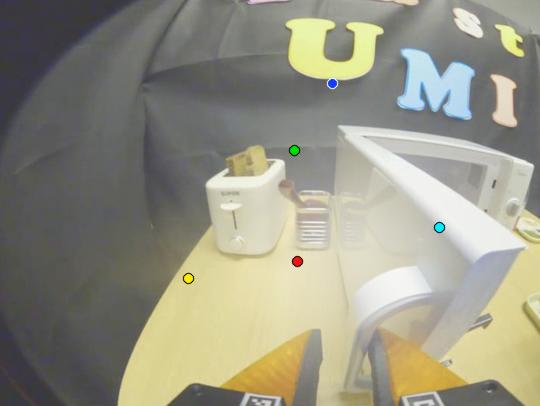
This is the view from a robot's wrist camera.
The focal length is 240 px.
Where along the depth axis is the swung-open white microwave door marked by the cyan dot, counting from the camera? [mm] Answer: 89 millimeters
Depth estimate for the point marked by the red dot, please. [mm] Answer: 478 millimeters
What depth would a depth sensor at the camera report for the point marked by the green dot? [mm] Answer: 833 millimeters
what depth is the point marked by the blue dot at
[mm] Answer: 737 millimeters
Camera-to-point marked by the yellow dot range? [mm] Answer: 448 millimeters
